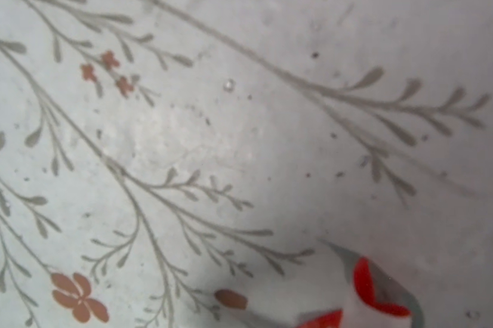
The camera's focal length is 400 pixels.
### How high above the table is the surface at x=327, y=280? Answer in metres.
about 0.00m

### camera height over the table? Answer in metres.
about 0.07m

